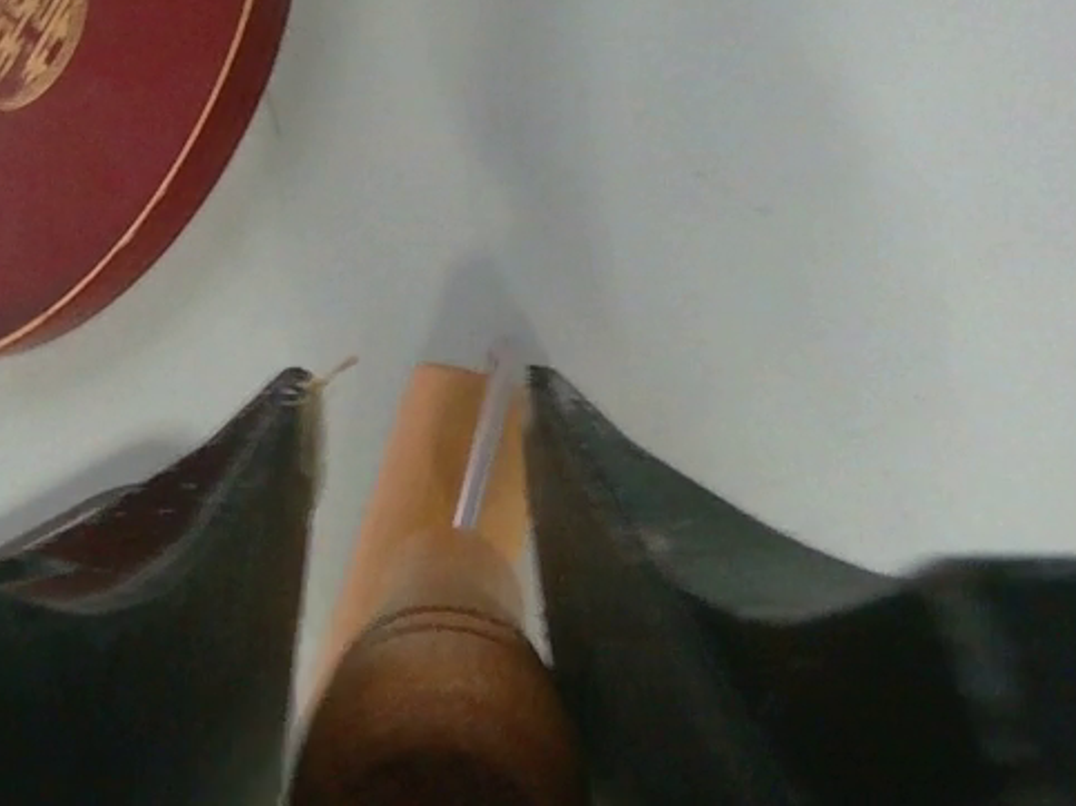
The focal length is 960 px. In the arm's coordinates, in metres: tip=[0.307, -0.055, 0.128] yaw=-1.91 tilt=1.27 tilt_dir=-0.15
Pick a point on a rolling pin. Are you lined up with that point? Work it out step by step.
Rolling pin: pixel (417, 700)
Going straight down, the gripper lands at: (649, 473)
Error right in the image ≈ 0.032 m, after correcting for the viewing angle (in raw pixels, the point is left of the landing spot)
Error up in the image ≈ -0.040 m
Image right, in the arm's axes = (cos(yaw), sin(yaw)) = (cos(-1.91), sin(-1.91)) = (-0.333, -0.943)
Image up, in the arm's axes = (-sin(yaw), cos(yaw)) = (0.943, -0.333)
Move = error right · image right + error up · image up = 0.032 · (-0.333, -0.943) + (-0.040) · (0.943, -0.333) = (-0.048, -0.017) m
New position = tip + move = (0.307, -0.055) + (-0.048, -0.017) = (0.259, -0.072) m
Length of the move = √((-0.048)² + (-0.017)²) = 0.051 m
Lined up (within 0.02 m)? 0.051 ≥ 0.02, so no
